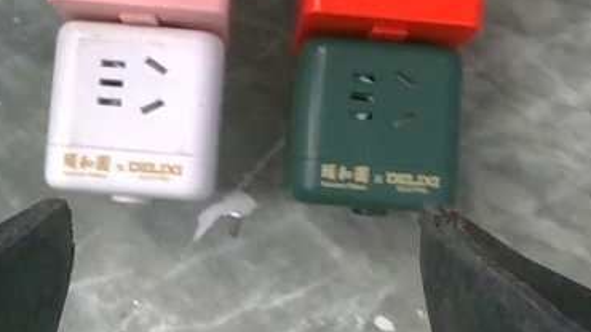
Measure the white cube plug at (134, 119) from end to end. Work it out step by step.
True span ≈ 5.5 cm
Opposite edges: (128, 193), (143, 26)
Span in the image = √((143 - 128)² + (193 - 26)²) = 168 px
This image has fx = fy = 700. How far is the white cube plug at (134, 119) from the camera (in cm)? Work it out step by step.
Distance = focal length · true span / span in the image = 700 · 5.5 / 168 = 22.9 cm
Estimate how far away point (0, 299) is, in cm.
11.0
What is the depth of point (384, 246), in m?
0.292
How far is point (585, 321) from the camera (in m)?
0.083
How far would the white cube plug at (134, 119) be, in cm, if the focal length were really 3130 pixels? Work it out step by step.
Distance = focal length · true span / span in the image = 3130 · 5.5 / 168 = 102.5 cm
